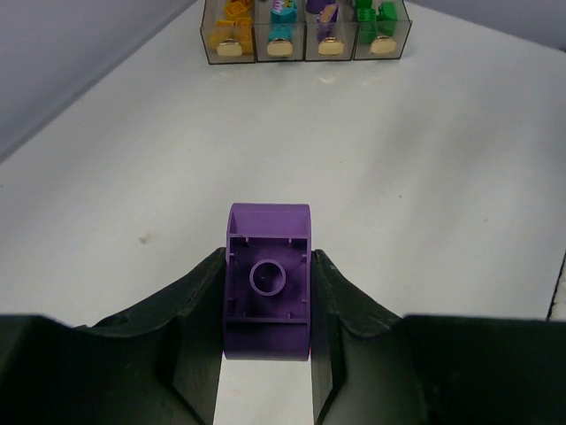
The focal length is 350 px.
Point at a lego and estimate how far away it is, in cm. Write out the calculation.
Location: (268, 235)
Edge pixels: (266, 357), (268, 204)
Size in the image = sqrt((268 - 266)^2 + (357 - 204)^2) = 153 px
True size ≈ 5.5 cm
Distance from the camera = focal length * true size / size in the image = 350 * 5.5 / 153 = 12.6 cm
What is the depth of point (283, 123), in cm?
50.5
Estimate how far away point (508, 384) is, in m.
0.030
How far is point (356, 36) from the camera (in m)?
0.522
